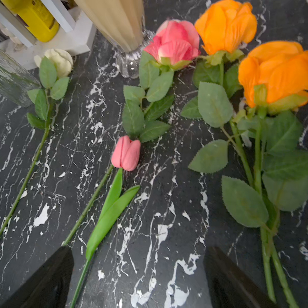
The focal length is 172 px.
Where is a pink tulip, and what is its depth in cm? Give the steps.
Location: (126, 153)
Endpoints: (122, 167), (130, 140)
Span in the image = sqrt((130 - 122)^2 + (167 - 140)^2) = 28 px
Actual span: about 3.8 cm
Depth = focal length * actual span / span in the image = 172 * 3.8 / 28 = 23.3 cm
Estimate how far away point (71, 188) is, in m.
0.295
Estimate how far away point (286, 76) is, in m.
0.165
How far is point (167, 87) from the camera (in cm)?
24.9
